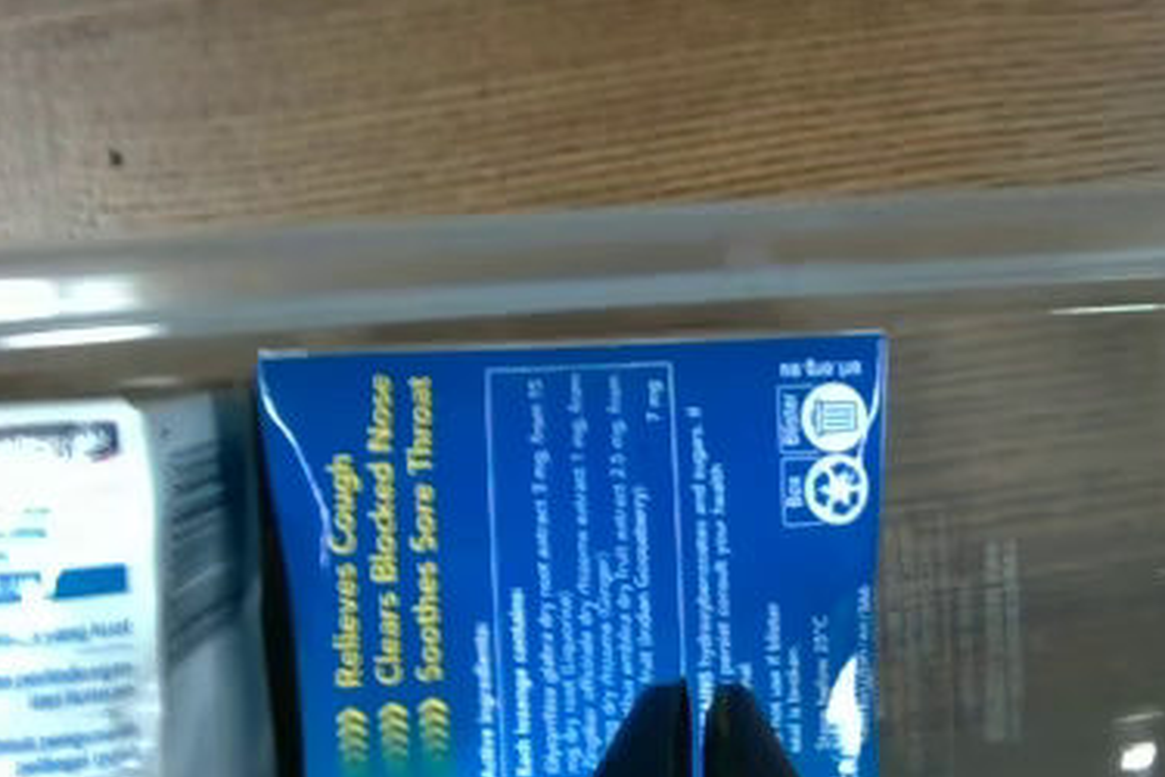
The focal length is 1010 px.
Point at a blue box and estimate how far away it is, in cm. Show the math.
Pixel: (576, 517)
Edge pixels: (299, 646), (871, 625)
Apparent size = √((871 − 299)² + (646 − 625)²) = 572 px
Real size ≈ 7.0 cm
Distance from the camera = focal length × real size / apparent size = 1010 × 7.0 / 572 = 12.4 cm
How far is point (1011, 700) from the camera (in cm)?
17.5
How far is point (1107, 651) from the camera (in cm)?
17.6
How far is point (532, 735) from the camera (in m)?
0.123
